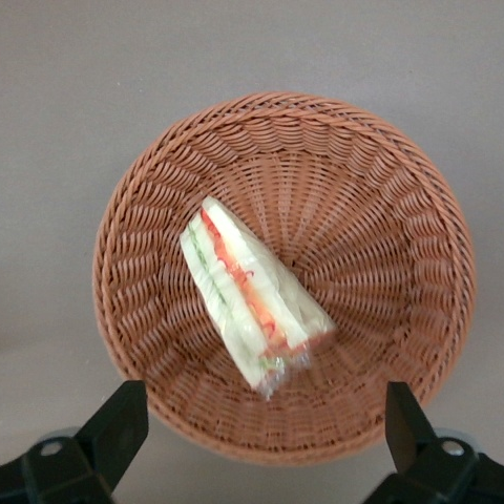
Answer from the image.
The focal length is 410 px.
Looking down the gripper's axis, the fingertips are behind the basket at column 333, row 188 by 0.189 meters.
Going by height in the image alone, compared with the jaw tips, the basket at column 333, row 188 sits higher.
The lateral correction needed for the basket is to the right.
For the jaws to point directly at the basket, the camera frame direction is up.
